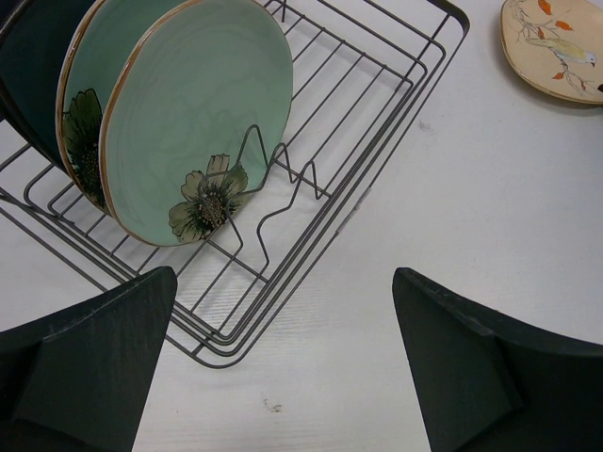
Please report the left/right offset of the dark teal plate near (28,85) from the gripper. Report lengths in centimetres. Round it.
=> Maybe 15 cm left.
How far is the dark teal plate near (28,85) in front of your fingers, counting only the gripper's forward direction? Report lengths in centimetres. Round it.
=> Around 12 cm forward.
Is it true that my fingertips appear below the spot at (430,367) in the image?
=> No.
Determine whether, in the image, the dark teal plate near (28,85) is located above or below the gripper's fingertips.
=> In the image, the dark teal plate near (28,85) is above the gripper's fingertips.
